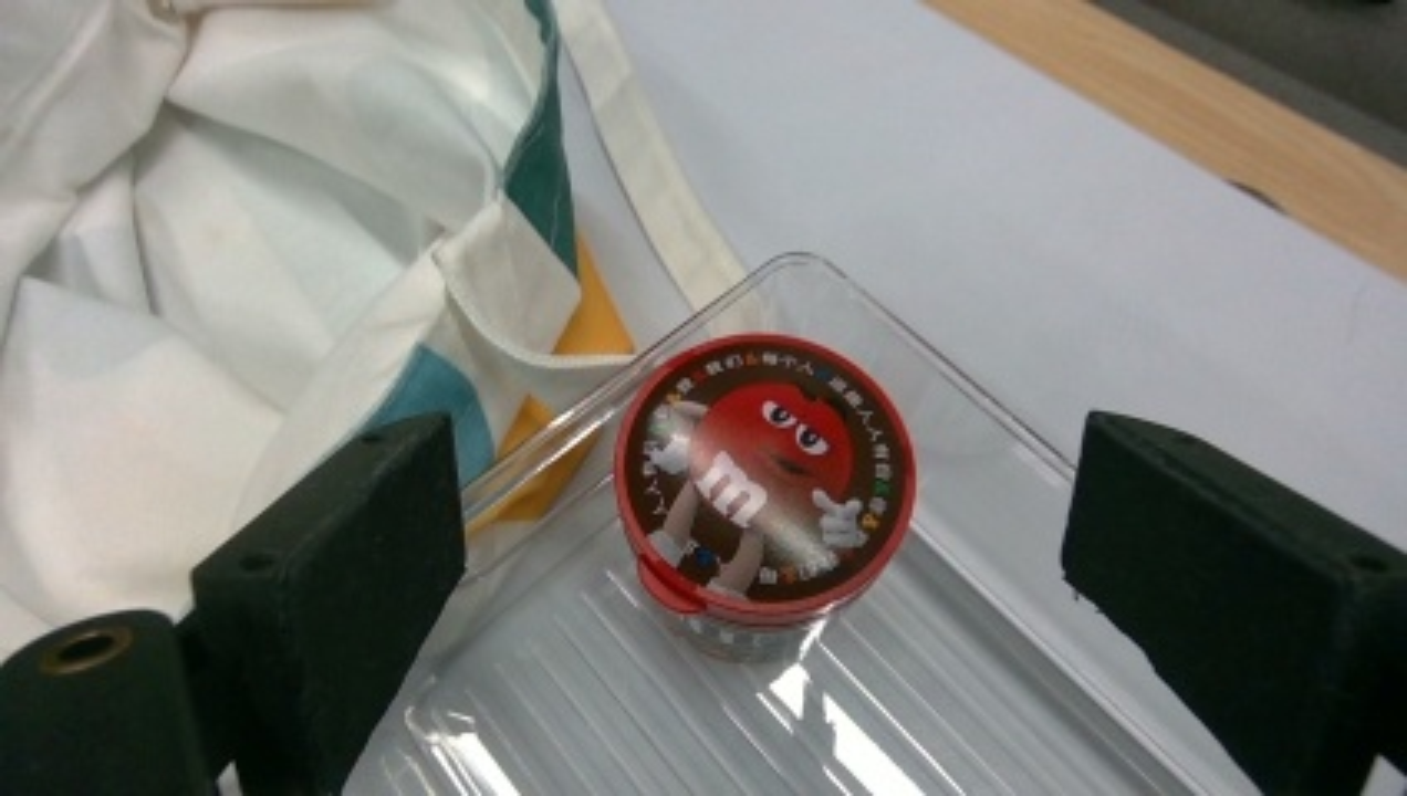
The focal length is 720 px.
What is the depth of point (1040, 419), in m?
0.24
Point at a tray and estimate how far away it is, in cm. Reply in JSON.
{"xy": [970, 688], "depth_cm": 20.5}
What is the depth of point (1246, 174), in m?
0.33
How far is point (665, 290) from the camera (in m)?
0.27
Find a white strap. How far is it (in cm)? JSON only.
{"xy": [691, 247], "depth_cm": 27.9}
